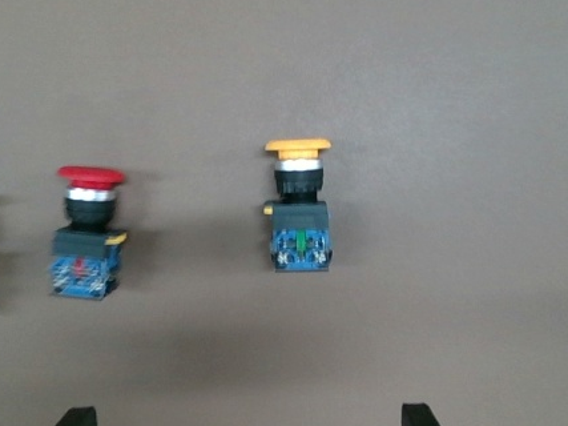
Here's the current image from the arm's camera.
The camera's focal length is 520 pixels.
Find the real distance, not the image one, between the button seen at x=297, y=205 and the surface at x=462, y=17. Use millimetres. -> 157 millimeters
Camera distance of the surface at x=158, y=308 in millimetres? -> 338 millimeters
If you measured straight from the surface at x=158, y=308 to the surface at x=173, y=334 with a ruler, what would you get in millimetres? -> 20 millimeters
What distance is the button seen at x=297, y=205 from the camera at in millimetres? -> 308 millimeters
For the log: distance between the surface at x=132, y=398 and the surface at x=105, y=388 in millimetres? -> 19 millimeters
